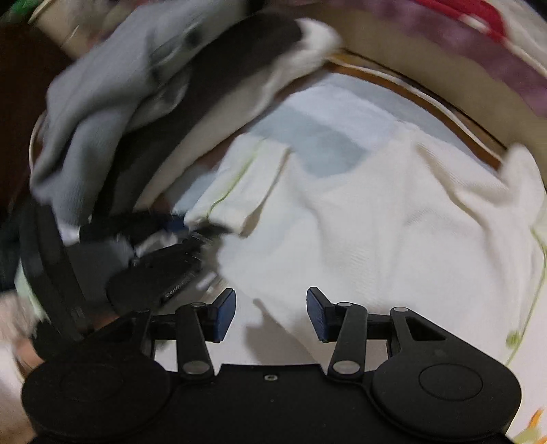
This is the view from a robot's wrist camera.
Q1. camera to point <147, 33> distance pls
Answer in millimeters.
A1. 151 millimeters

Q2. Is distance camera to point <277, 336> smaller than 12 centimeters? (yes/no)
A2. no

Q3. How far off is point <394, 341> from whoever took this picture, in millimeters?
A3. 76 millimeters

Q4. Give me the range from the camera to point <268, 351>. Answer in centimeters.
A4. 21.0 centimeters

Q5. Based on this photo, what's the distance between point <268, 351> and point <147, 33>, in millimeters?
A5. 305 millimeters

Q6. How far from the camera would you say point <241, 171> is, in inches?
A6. 11.0 inches

